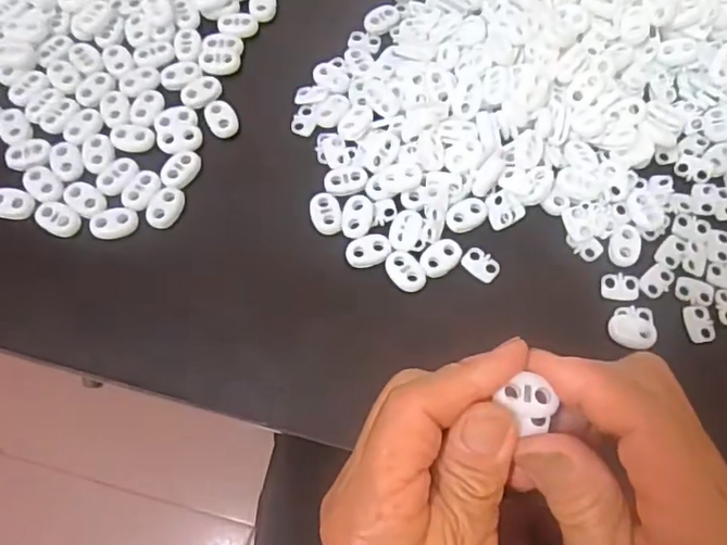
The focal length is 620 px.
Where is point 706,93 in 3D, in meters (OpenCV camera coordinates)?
(0.190, -0.099, 0.327)

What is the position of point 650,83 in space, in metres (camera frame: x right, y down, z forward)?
(0.160, -0.105, 0.332)

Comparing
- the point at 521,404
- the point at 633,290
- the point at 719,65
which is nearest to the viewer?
the point at 521,404

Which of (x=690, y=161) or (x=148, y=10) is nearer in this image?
(x=690, y=161)

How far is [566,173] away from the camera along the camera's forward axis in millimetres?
309

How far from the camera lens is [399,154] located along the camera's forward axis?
12.68 inches

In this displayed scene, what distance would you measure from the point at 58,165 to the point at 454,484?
0.842 ft

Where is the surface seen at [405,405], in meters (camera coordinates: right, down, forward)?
(0.013, 0.042, 0.192)

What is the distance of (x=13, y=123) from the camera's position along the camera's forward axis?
0.334 metres

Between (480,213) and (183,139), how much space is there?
6.30 inches

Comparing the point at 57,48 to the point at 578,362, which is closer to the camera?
the point at 578,362

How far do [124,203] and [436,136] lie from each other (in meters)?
0.162

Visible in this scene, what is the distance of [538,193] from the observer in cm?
30.8

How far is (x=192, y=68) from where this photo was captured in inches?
13.65

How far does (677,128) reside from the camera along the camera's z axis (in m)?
0.318

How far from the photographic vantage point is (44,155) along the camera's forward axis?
327 millimetres

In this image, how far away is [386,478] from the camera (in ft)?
0.606

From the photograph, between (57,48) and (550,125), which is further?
(57,48)

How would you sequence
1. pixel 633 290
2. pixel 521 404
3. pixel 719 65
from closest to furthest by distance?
pixel 521 404, pixel 633 290, pixel 719 65

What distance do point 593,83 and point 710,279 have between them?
4.66 inches

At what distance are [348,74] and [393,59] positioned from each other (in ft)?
0.088

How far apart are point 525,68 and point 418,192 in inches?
3.48

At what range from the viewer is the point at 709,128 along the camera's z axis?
1.058 ft
